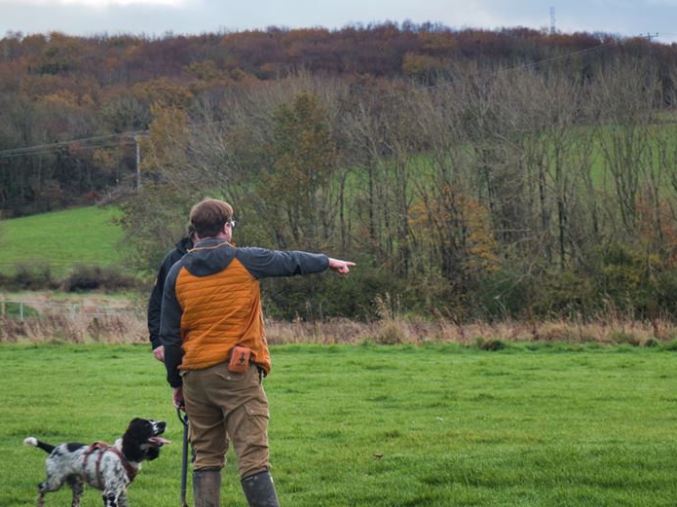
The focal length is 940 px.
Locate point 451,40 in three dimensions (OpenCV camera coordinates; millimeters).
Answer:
(7916, -14944, 65896)

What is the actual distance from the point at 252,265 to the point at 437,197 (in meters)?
35.3

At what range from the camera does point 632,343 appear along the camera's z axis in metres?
22.0

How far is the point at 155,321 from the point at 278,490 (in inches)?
74.9

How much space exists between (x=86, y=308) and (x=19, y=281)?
19.5m

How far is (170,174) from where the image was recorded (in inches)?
1722

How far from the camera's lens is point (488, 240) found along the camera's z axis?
3932cm

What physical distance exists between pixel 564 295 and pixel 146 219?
18.5m

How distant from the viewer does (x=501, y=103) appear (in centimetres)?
4224

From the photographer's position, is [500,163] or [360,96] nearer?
[500,163]

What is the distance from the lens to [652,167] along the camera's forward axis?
41672mm

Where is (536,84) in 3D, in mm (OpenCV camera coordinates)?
(9090, -7792, 43185)

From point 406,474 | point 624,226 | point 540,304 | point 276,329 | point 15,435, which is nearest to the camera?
point 406,474

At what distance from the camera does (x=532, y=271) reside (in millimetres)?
36516

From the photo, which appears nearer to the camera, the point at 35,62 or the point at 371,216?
the point at 371,216

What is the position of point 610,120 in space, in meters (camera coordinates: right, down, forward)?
(12.35, -6.06, 42.64)

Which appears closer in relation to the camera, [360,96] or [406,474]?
[406,474]

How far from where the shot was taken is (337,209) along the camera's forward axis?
1710 inches

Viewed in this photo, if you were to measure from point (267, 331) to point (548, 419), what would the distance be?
14649 mm

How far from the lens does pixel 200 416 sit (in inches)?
256

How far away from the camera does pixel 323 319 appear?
33.9m

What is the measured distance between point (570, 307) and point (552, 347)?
920cm

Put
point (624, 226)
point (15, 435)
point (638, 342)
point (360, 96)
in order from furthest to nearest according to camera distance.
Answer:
point (360, 96) > point (624, 226) > point (638, 342) > point (15, 435)
